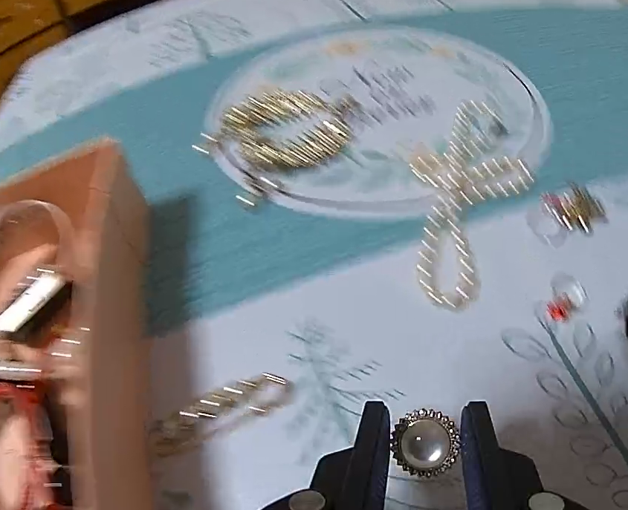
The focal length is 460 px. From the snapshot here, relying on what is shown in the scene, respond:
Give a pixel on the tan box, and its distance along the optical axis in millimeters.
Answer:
(105,275), 159 millimeters

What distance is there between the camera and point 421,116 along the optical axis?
0.812 ft

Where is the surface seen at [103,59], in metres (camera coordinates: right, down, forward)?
(-0.206, -0.183, 0.371)

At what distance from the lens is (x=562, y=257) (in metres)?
0.177

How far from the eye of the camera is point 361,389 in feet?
0.510

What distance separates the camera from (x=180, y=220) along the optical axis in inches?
8.66

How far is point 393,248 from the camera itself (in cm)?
19.2

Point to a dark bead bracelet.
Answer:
(4, 490)

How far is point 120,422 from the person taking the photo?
13.7cm

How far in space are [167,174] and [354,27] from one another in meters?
0.196

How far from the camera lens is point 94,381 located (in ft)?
0.427

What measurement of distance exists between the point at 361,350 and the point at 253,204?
0.304 feet

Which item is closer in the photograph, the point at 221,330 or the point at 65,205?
the point at 221,330

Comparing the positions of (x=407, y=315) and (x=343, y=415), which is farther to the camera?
(x=407, y=315)

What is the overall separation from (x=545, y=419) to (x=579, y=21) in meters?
0.377

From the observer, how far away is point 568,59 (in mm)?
286

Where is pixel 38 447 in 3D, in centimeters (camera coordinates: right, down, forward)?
(-10.8, 6.6, 13.8)

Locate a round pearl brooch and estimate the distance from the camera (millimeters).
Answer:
(424, 447), 114 millimeters

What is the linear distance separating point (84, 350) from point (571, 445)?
0.165m

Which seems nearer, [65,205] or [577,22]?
[65,205]
